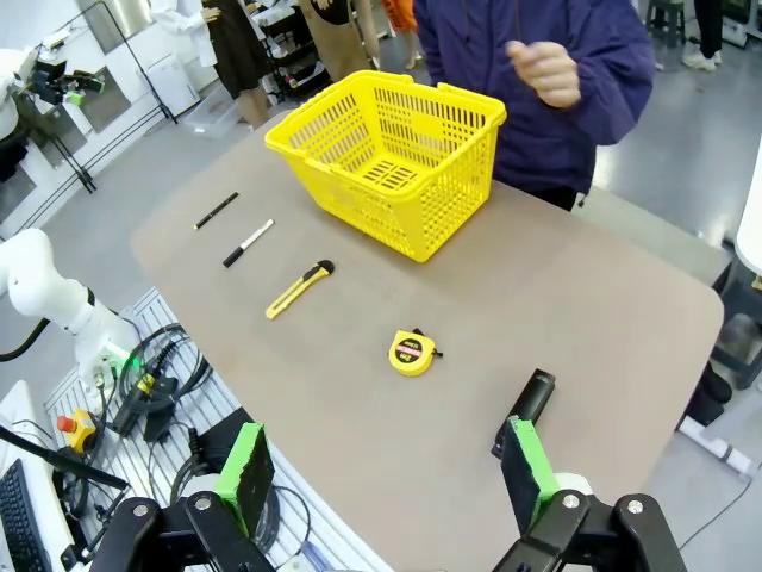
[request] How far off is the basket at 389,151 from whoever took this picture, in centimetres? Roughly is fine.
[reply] Maybe 88 centimetres.
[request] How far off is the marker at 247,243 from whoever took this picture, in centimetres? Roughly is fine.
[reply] Maybe 84 centimetres.
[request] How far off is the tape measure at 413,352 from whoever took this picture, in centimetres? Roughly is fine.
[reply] Maybe 59 centimetres.
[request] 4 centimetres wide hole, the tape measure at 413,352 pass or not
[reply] nope
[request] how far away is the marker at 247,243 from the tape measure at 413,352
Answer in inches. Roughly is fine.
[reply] Straight line: 17 inches.
